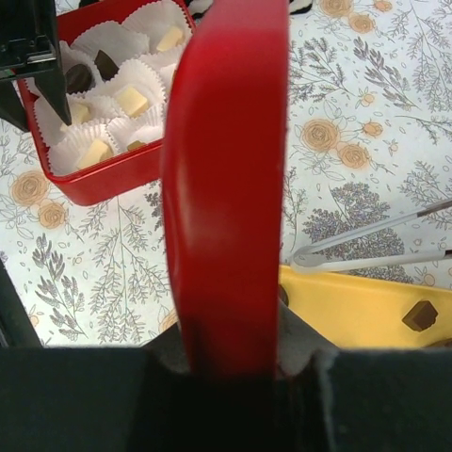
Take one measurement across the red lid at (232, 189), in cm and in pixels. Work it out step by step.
Actual size ≈ 1.7 cm
Edge pixels: (162, 186), (283, 192)
Apparent size = √((283 − 162)² + (192 − 186)²) = 121 px
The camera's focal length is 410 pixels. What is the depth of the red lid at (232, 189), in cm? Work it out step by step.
Distance = focal length × actual size ÷ apparent size = 410 × 1.7 ÷ 121 = 5.8 cm
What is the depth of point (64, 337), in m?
0.364
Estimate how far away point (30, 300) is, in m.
0.375
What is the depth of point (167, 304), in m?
0.372
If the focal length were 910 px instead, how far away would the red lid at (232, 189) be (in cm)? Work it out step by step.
Distance = focal length × actual size ÷ apparent size = 910 × 1.7 ÷ 121 = 12.8 cm
